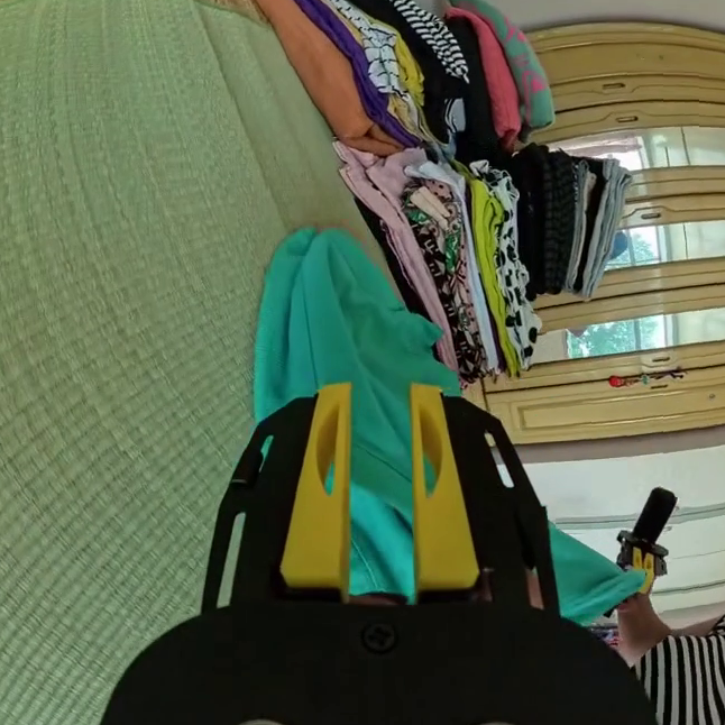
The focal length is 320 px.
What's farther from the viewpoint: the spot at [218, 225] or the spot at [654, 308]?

spot at [654, 308]

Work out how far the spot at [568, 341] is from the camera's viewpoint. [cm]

147

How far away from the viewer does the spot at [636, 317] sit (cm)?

123

